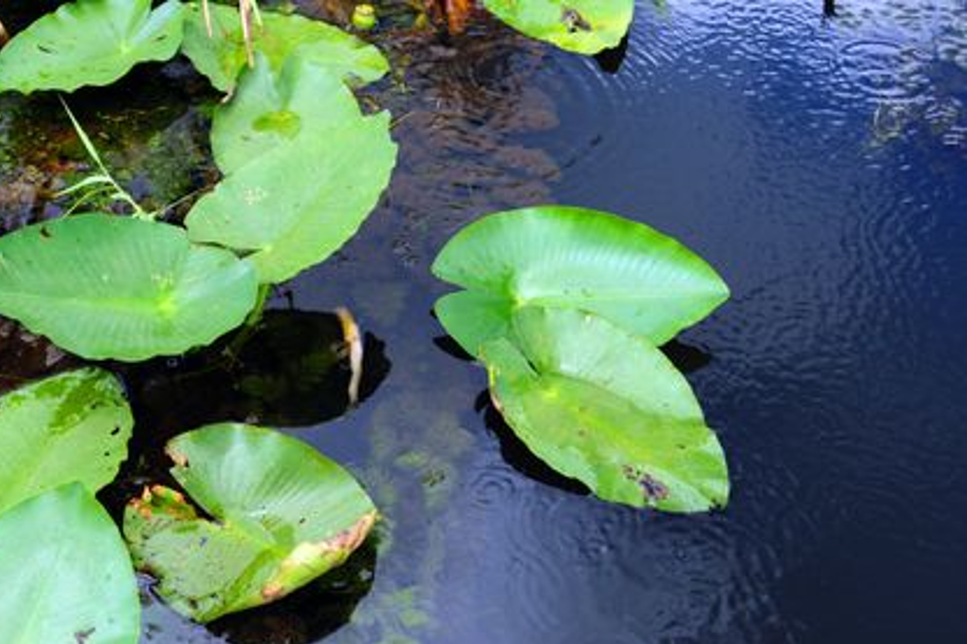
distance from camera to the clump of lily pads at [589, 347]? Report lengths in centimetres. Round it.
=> 147 cm.
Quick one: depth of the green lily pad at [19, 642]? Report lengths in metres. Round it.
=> 1.23 m.
